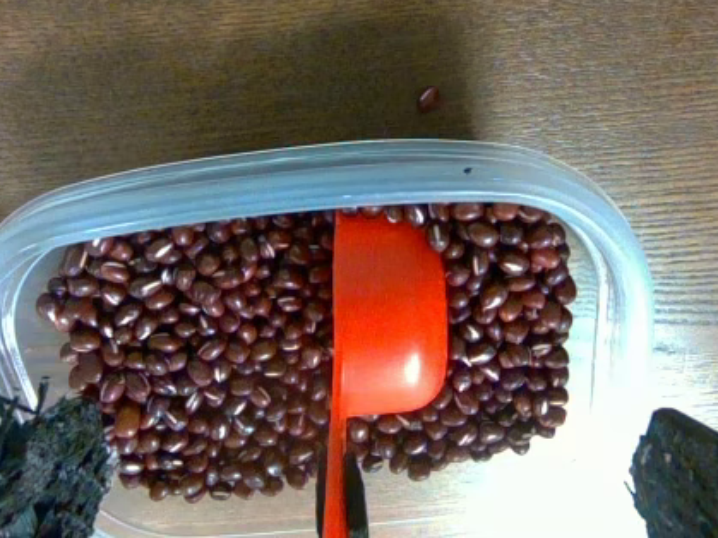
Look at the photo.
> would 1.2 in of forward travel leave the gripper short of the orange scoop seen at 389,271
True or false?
True.
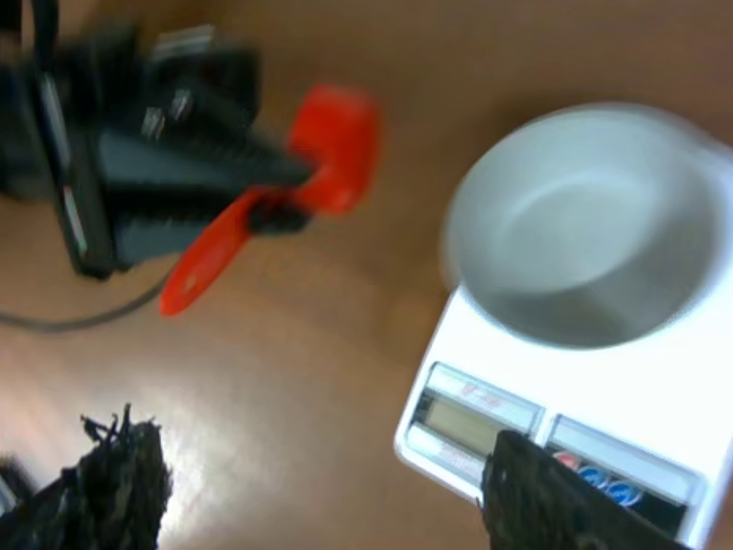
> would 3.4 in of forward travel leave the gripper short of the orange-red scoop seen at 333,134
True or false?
True.
